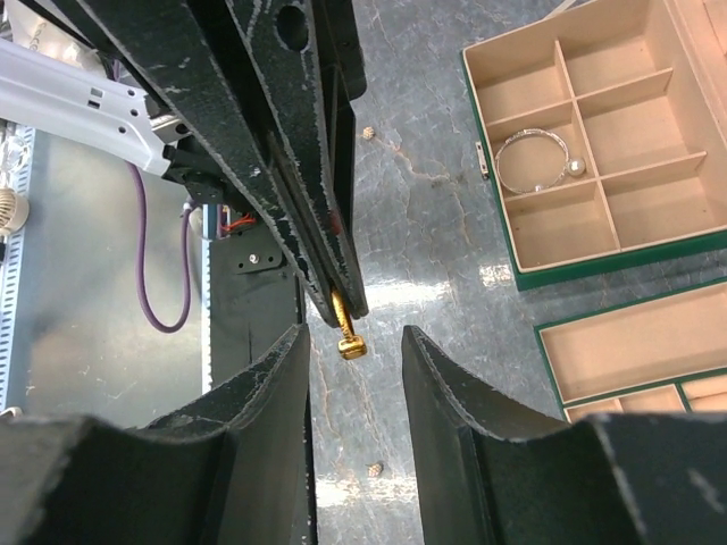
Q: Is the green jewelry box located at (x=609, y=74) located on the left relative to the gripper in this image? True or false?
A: False.
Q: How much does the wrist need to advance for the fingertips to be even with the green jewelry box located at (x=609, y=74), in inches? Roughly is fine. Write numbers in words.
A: Thirteen inches.
